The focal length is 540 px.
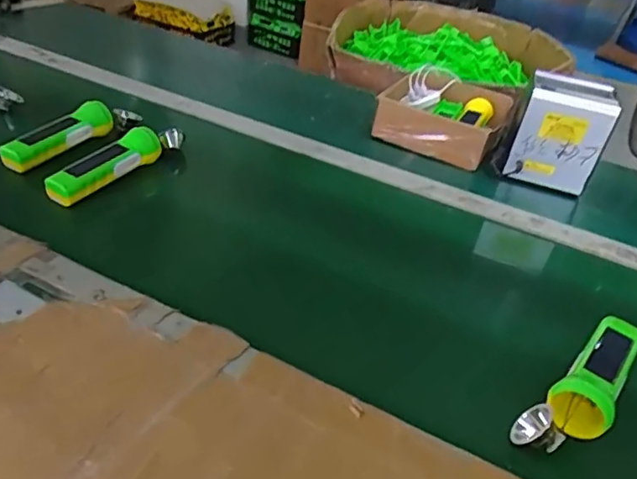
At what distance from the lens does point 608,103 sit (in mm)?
789

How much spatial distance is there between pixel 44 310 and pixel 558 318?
100.8 centimetres

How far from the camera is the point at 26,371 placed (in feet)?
1.488

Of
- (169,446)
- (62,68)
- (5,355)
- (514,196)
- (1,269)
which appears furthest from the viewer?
(62,68)

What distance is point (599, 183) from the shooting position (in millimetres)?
953

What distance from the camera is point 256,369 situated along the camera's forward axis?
0.491m

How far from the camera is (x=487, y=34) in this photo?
1722 millimetres

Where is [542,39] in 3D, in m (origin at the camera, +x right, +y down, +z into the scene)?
(0.658, -0.585, 1.603)

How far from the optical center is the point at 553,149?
2.689 feet

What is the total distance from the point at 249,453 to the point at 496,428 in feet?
2.451

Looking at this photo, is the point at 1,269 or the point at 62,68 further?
the point at 62,68

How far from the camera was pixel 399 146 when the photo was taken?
90.9 centimetres

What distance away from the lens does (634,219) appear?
3.084ft

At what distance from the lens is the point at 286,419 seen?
45.3 cm

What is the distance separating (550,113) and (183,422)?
26.01 inches

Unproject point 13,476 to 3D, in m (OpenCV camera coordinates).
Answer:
(-0.224, 0.174, 0.385)

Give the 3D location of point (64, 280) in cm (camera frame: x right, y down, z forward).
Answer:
(-26.8, 4.3, 55.7)

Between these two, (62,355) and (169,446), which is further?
(62,355)

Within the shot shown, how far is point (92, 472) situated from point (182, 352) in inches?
5.05

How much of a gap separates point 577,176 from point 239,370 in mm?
616

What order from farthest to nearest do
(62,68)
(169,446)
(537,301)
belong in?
1. (537,301)
2. (62,68)
3. (169,446)

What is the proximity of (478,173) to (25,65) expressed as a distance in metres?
0.903

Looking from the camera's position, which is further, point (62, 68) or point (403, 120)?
point (62, 68)
